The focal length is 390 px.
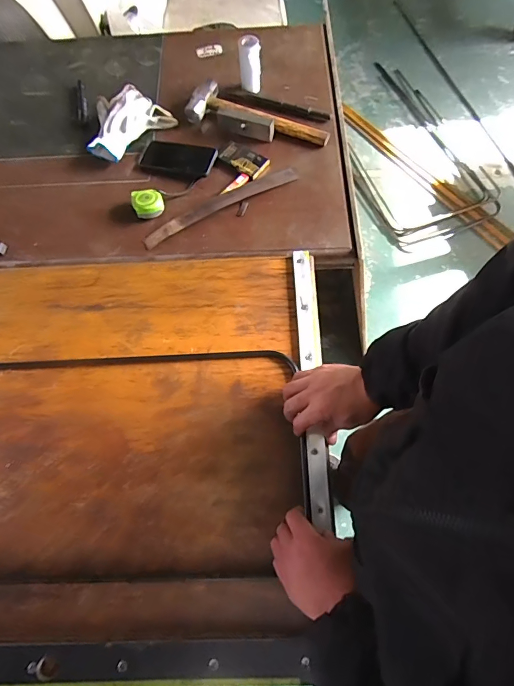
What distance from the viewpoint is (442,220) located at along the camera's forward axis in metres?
1.603

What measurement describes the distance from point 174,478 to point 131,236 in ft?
1.503

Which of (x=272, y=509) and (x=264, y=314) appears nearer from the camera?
(x=272, y=509)

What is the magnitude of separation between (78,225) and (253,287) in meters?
0.378

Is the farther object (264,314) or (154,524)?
(264,314)

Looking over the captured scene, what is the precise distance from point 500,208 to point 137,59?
1.457m

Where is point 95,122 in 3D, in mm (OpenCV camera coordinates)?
(-360, -491, 868)

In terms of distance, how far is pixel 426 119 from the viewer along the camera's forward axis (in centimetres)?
183.3

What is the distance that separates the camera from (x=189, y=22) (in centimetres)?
167.0

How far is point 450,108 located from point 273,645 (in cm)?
221.6

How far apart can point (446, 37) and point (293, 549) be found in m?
2.563

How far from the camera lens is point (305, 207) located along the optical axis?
77.8 cm

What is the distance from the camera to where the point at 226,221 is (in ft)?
2.474

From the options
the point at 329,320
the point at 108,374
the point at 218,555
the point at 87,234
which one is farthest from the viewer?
the point at 329,320

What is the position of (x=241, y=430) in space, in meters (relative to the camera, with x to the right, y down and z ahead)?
(-0.025, 0.139, 0.619)

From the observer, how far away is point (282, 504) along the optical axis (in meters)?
0.580

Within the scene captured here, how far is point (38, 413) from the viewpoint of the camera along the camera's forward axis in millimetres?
645

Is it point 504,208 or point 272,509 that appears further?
point 504,208

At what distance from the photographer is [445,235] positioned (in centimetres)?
159.2

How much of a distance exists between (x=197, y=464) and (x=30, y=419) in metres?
0.289

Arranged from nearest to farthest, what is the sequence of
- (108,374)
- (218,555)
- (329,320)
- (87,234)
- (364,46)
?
(218,555)
(108,374)
(87,234)
(329,320)
(364,46)

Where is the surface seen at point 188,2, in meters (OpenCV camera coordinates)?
(-0.293, -1.460, 1.674)

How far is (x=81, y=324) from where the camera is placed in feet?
2.288
